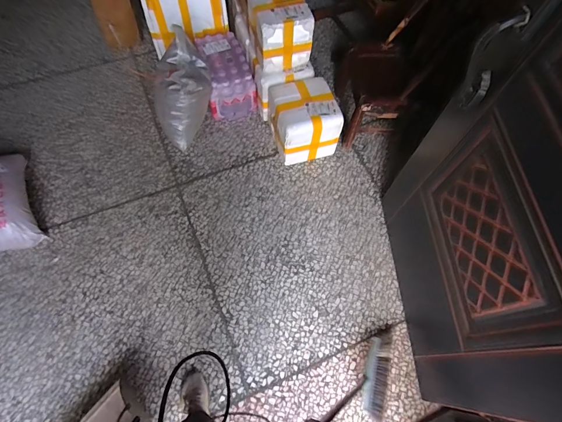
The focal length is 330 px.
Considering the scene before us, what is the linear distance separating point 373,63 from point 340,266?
36.24 inches

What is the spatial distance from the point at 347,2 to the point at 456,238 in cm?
143.5

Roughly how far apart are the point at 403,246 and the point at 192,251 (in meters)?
0.864

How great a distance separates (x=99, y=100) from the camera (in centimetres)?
163.2

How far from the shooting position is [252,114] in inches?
64.56

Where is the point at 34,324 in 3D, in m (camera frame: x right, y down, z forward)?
(-0.933, 0.428, 1.239)

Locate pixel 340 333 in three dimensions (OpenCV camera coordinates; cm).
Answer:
(23.2, 47.2, 126.7)

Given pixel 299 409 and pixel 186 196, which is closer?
pixel 299 409

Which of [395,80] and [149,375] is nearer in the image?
[149,375]

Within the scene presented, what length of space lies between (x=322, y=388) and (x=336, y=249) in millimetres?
530

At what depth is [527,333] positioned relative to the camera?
2.290 ft

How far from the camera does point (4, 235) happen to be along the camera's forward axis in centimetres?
127.1

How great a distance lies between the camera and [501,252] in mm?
760

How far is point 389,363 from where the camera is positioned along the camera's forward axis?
1221 mm

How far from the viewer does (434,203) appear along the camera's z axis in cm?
105.1

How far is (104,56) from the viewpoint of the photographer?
1656 mm

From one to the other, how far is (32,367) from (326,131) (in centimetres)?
141.8

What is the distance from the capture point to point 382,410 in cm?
115.9

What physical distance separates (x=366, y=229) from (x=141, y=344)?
101.3 centimetres

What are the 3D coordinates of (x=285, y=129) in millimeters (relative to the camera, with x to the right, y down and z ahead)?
(17, -333, 1343)
